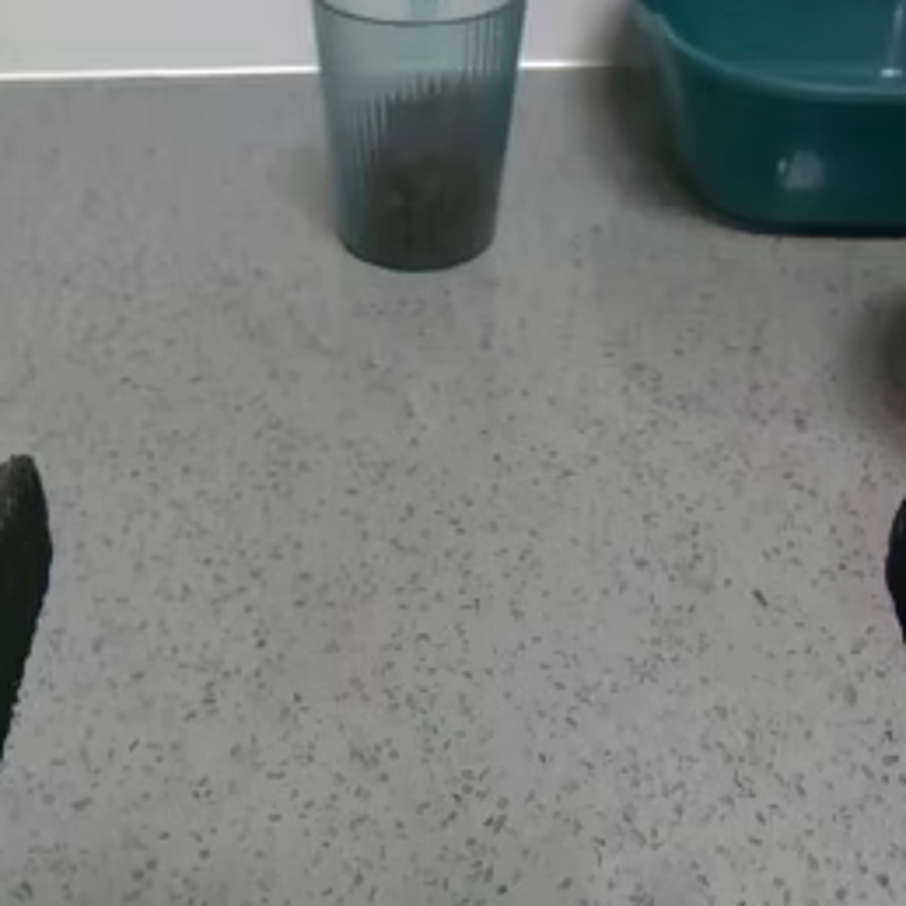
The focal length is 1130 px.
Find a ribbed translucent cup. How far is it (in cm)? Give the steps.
Location: (407, 190)
Endpoints: (327, 106), (508, 106)
Span in pixels = 508 − 327 = 181 px
Real span ≈ 7.2 cm
Distance from the camera = focal length × real span ÷ span in pixels = 1130 × 7.2 ÷ 181 = 45.0 cm
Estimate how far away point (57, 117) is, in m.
0.61
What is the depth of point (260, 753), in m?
0.32
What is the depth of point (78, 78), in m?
0.64
